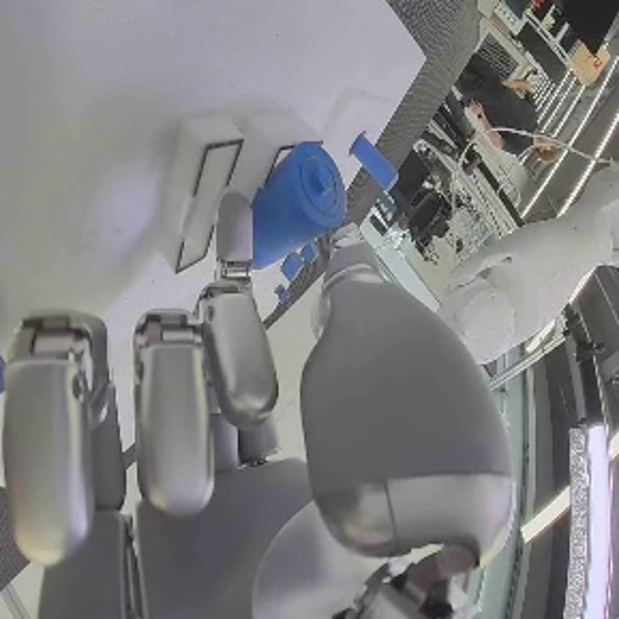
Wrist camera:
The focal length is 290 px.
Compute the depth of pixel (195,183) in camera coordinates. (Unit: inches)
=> About 3.5 in from the camera.
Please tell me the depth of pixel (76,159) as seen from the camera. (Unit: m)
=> I'd say 0.055 m.
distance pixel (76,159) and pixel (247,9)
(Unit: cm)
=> About 6.2 cm, straight-line.
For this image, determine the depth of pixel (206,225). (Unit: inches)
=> About 4.4 in.
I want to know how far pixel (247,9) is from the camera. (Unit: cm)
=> It's 6.8 cm away.
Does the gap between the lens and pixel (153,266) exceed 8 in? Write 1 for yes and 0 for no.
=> 0
